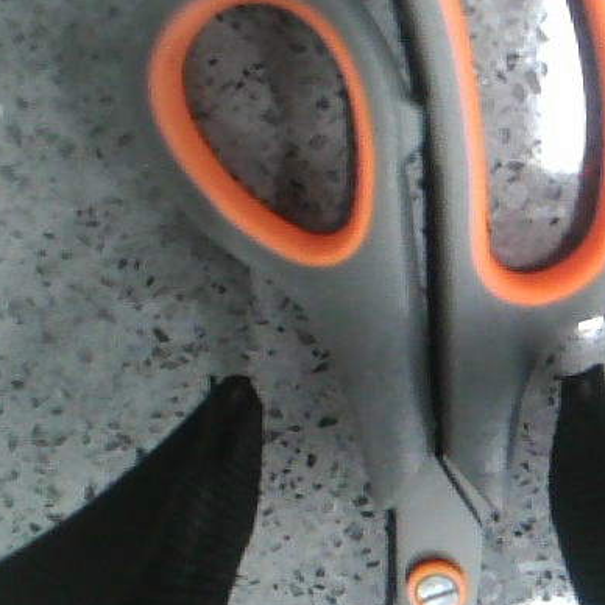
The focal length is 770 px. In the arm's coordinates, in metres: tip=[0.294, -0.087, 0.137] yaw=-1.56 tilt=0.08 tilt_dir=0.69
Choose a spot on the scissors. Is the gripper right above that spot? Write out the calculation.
Scissors: at (432, 364)
Going straight down, the gripper lands at: (410, 401)
Error right in the image ≈ 0.004 m
Error up in the image ≈ 0.005 m
Image right, in the arm's axes = (cos(yaw), sin(yaw)) = (cos(-1.56), sin(-1.56)) = (0.011, -1.000)
Image up, in the arm's axes = (-sin(yaw), cos(yaw)) = (1.000, 0.011)
Move = error right × image right + error up × image up = 0.004 × (0.011, -1.000) + 0.005 × (1.000, 0.011) = (0.005, -0.004) m
Goal = tip + move = (0.294, -0.087) + (0.005, -0.004) = (0.299, -0.091) m
Length of the move = √(0.005² + (-0.004)²) = 0.006 m
Lined up (within 0.02 m)? 0.006 < 0.02, so yes
